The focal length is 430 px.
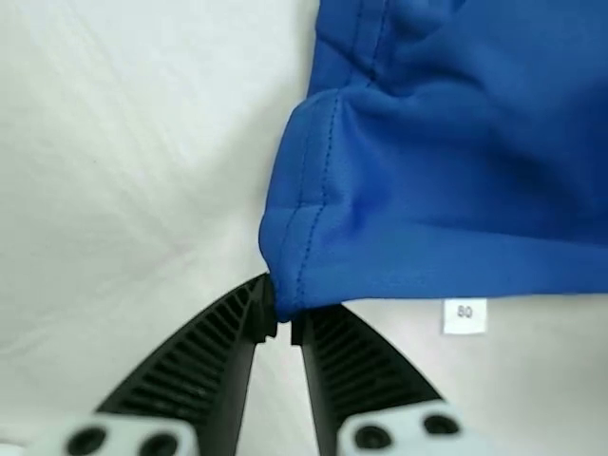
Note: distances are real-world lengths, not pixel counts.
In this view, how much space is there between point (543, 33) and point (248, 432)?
200 mm

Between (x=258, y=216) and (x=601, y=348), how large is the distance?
151 millimetres

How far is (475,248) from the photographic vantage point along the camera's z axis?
15.9cm

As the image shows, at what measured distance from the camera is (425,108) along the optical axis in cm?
14.2

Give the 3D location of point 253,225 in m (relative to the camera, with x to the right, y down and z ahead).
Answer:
(-0.020, -0.001, 0.169)

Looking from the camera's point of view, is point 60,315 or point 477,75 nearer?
point 477,75

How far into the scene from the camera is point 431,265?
0.157 m

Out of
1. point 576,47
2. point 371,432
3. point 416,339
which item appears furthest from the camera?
point 416,339

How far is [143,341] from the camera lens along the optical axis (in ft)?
0.625

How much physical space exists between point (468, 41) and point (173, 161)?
110 millimetres

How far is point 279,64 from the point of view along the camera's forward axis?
149mm

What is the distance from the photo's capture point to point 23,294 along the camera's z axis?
0.186 metres

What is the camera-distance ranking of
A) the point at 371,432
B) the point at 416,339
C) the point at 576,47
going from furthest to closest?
1. the point at 416,339
2. the point at 576,47
3. the point at 371,432

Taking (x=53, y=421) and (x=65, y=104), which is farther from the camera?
(x=53, y=421)

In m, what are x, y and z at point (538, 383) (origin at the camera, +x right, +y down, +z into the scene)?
(0.100, 0.067, 0.184)

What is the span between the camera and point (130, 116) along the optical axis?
159mm

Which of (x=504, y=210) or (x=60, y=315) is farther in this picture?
(x=60, y=315)

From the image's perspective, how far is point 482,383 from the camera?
0.609 ft

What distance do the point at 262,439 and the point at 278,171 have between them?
13.3 centimetres

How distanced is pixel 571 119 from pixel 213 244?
0.136 meters

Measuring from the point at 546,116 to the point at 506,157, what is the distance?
17 millimetres

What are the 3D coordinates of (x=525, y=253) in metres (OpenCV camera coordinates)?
(0.082, 0.010, 0.160)

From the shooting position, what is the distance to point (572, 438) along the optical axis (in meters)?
0.192
